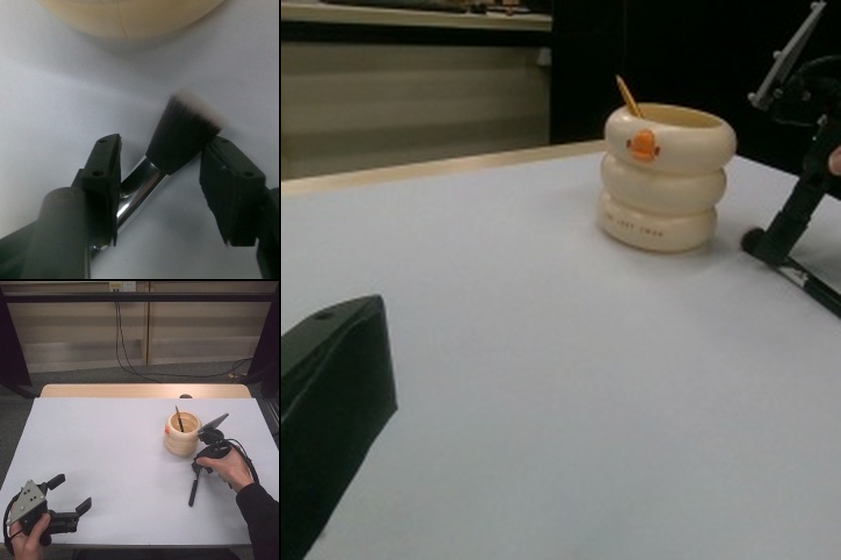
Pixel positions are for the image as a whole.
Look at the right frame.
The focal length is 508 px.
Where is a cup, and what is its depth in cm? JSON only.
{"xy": [664, 180], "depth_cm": 37.1}
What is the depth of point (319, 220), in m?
0.39
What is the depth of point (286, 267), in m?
0.33
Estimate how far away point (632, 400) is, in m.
0.26
